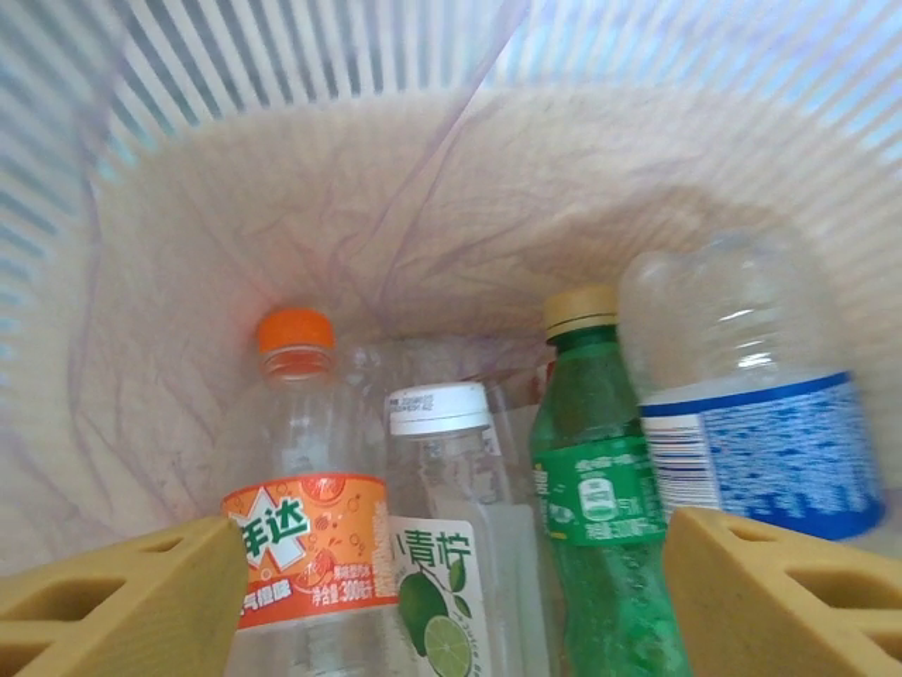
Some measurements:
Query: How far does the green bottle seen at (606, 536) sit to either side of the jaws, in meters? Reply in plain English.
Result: In the left-right direction, the green bottle seen at (606, 536) is displaced from the claw by 0.053 m right.
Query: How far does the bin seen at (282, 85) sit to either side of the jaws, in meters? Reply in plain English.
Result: In the left-right direction, the bin seen at (282, 85) is displaced from the claw by 0.038 m left.
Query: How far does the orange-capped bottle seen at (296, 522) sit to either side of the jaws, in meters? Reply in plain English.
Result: In the left-right direction, the orange-capped bottle seen at (296, 522) is displaced from the claw by 0.048 m left.
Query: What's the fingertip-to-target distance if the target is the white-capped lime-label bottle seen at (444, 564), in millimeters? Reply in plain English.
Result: The straight-line distance between the gripper tips and the white-capped lime-label bottle seen at (444, 564) is 120 mm.
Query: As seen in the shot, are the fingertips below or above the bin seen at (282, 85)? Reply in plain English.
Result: In the shot, the fingertips are below the bin seen at (282, 85).
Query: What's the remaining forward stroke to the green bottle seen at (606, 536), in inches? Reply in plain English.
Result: The along-axis distance from the fingertips to the green bottle seen at (606, 536) works out to 2.7 in.
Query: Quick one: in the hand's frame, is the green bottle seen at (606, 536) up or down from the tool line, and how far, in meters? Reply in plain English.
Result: The gripper's vertical error to the green bottle seen at (606, 536), expressed in its own frame, is 0.071 m down.
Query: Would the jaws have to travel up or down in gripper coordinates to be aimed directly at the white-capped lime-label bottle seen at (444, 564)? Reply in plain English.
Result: To aim directly at the white-capped lime-label bottle seen at (444, 564), the end effector must shift, in its own frame, down.
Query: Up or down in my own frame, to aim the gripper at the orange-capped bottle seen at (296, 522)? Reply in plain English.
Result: For pointing at the orange-capped bottle seen at (296, 522), the required vertical shift in the gripper frame is down.
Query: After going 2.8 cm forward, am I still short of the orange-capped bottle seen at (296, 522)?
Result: Yes.
